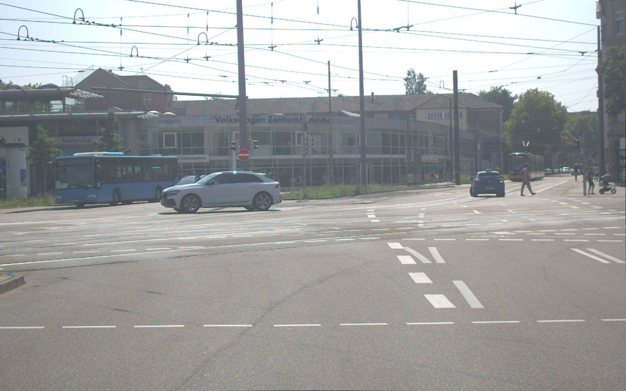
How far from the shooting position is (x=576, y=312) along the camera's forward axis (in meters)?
12.6

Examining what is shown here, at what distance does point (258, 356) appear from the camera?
9596 millimetres

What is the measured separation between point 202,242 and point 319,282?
8.39m

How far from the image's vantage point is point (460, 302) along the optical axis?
1376cm

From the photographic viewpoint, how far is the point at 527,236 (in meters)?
24.8

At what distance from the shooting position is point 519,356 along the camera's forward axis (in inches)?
372

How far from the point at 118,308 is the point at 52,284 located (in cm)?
271

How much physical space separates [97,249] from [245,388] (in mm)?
14944

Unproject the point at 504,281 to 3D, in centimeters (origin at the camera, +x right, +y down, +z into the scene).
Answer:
(281, 129, 1617)

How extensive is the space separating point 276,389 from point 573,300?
6.78m

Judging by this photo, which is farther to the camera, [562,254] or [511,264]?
[562,254]

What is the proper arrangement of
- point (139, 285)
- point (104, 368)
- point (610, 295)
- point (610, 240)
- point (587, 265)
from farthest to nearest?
1. point (610, 240)
2. point (587, 265)
3. point (139, 285)
4. point (610, 295)
5. point (104, 368)

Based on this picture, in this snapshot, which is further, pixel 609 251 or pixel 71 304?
pixel 609 251

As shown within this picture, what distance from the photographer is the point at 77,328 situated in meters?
11.3

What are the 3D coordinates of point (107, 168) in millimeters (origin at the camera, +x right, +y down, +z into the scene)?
(-11204, -1269, 61364)

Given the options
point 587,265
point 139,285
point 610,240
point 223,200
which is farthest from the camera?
point 223,200

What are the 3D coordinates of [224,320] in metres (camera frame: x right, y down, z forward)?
(-0.93, 1.37, 11.95)

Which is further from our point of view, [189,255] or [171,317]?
[189,255]

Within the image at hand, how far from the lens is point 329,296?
47.0 ft

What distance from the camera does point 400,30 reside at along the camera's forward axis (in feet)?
103

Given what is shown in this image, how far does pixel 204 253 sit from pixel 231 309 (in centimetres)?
799

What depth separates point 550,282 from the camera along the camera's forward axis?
52.3 ft

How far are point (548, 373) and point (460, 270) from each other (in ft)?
30.1
